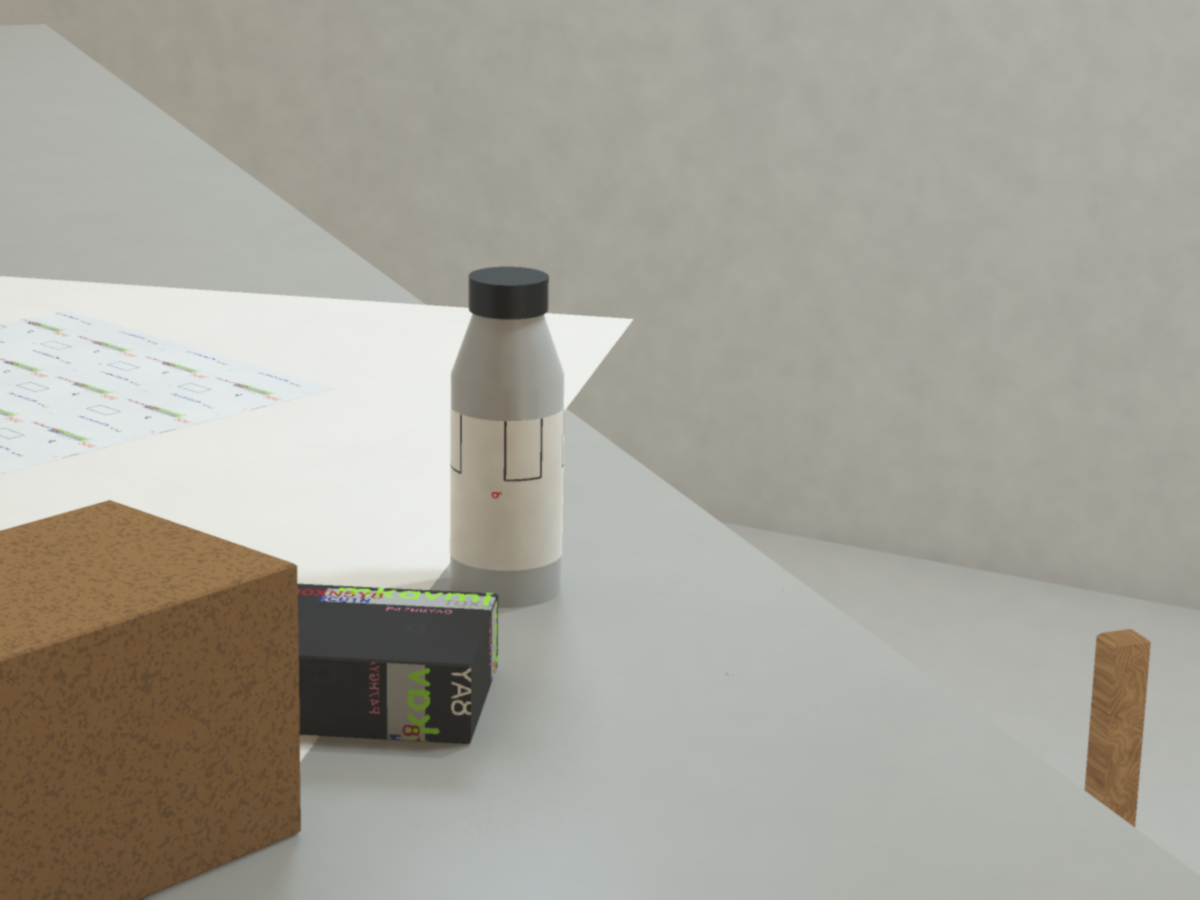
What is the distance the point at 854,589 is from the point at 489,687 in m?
2.759

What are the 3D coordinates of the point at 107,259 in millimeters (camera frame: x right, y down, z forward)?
(-282, -109, 1573)

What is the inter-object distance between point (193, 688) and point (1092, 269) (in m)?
2.909

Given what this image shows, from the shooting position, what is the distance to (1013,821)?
867mm

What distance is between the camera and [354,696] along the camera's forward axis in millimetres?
914

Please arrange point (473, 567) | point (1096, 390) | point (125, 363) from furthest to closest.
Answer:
point (1096, 390) > point (125, 363) > point (473, 567)

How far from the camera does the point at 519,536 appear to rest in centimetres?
103.4

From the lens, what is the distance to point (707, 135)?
149.88 inches

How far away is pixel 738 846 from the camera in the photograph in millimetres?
845

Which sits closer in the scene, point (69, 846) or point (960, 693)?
point (69, 846)

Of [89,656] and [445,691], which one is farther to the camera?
[445,691]

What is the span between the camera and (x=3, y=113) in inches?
78.98

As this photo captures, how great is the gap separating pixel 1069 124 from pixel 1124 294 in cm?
23.2

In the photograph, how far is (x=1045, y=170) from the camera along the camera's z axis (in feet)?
11.768

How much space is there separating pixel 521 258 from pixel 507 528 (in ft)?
9.793

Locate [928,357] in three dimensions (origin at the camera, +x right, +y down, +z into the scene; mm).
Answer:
(446, -126, 3733)

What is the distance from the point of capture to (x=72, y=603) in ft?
2.575

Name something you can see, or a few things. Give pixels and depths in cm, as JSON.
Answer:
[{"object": "bottle", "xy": [507, 443], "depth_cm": 102.2}]
